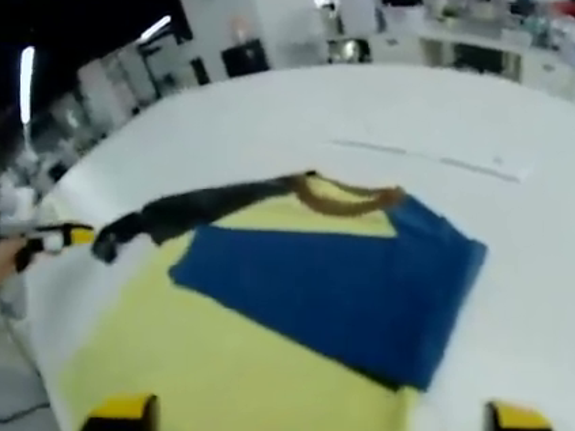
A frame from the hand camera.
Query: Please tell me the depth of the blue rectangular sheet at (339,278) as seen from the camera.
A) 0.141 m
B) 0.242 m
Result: B) 0.242 m
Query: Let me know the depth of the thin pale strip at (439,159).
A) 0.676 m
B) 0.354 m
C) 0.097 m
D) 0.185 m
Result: B) 0.354 m
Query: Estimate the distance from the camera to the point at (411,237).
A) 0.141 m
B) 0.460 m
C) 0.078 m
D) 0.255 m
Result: D) 0.255 m
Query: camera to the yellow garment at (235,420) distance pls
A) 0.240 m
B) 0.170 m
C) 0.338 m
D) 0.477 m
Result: B) 0.170 m
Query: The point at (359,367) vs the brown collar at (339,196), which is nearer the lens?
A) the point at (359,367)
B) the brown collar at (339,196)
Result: A) the point at (359,367)
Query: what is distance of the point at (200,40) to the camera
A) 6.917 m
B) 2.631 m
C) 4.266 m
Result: B) 2.631 m
